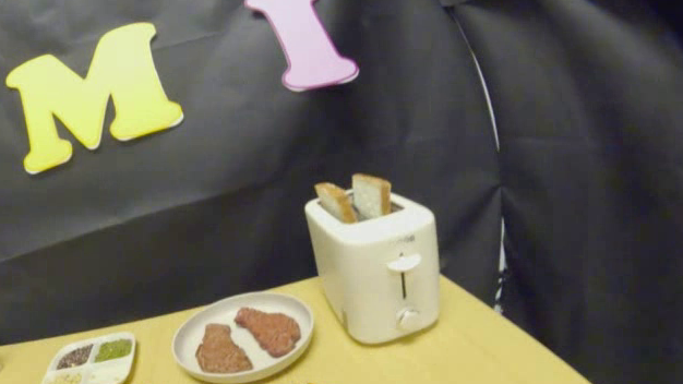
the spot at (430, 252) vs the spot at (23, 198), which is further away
spot at (23, 198)
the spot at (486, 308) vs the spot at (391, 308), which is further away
spot at (486, 308)
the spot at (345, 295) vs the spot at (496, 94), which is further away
spot at (496, 94)
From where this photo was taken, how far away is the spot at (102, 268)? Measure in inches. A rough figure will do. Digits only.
21
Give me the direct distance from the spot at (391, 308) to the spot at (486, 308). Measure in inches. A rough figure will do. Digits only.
6
